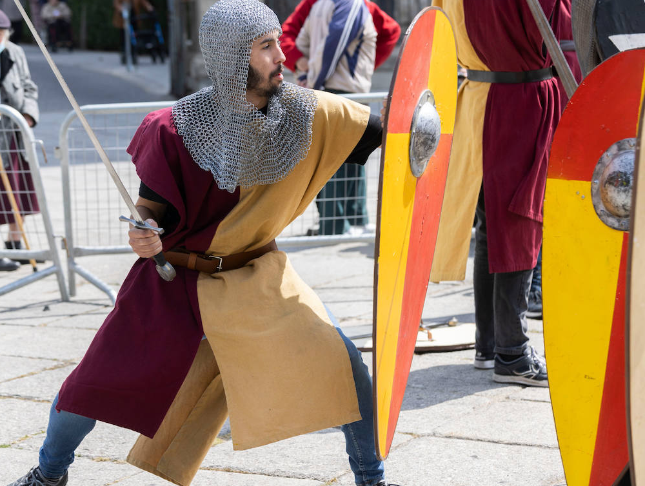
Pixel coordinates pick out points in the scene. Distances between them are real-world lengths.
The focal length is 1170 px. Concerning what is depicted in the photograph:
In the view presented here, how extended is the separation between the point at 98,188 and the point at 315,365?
3459mm

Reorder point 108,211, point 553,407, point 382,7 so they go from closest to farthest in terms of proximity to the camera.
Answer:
point 553,407
point 108,211
point 382,7

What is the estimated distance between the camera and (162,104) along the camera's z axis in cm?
561

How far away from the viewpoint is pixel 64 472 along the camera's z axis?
3227mm

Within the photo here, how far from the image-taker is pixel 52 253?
6061 millimetres

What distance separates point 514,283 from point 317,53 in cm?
322

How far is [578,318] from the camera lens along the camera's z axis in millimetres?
2711

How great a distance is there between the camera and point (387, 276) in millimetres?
2705

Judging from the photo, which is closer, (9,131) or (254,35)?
(254,35)

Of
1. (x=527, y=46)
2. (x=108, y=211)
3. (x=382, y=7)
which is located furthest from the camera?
(x=382, y=7)

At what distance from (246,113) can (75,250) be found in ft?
10.8

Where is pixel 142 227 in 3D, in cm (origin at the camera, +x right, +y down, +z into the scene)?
(-44, -4, 285)

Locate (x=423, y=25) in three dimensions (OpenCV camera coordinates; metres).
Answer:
(0.24, -0.51, 2.72)

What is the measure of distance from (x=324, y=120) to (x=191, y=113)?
0.34 m

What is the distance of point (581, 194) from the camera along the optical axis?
8.61 feet

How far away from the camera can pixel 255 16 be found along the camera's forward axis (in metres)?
2.91

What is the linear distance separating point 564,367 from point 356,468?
707mm

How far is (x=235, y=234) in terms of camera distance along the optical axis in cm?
301

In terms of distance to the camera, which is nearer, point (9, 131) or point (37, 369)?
point (37, 369)

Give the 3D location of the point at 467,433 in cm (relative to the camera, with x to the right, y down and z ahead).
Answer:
(48, 63, 385)

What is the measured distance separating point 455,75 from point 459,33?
152cm

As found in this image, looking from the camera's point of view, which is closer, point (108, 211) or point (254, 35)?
point (254, 35)

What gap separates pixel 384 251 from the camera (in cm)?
266
